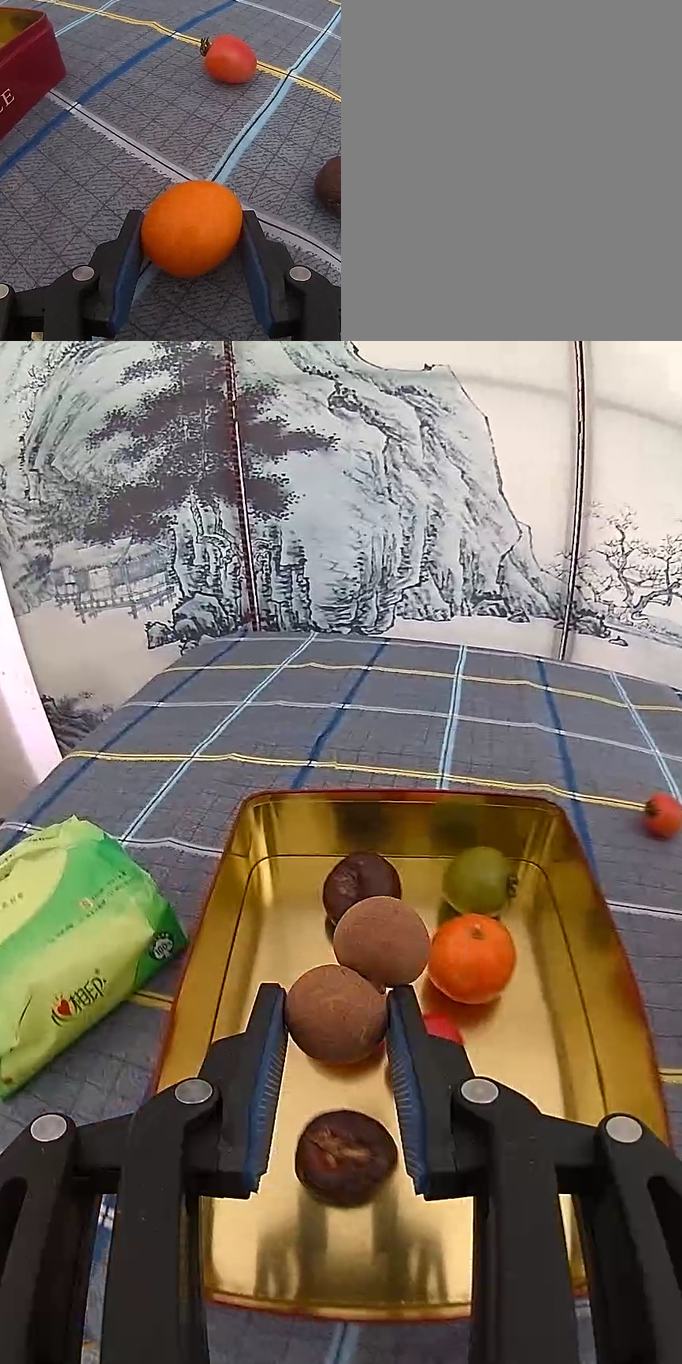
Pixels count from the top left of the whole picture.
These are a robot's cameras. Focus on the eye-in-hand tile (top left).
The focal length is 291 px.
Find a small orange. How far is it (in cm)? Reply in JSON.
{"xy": [192, 227], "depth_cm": 9.6}
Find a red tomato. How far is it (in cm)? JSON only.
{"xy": [231, 59], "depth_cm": 17.6}
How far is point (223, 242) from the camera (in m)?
0.10
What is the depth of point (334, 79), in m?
0.20
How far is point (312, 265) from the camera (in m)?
0.11
